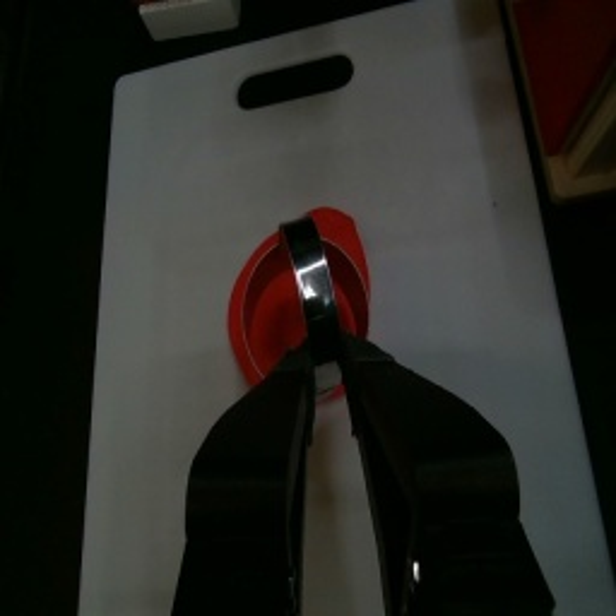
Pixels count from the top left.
(1) Do you see a white cutting board anywhere? (yes/no)
Solution: Yes
(2) Check: the point at (66, 224) nearer than 0.2 m to camera? (yes/no)
Solution: No
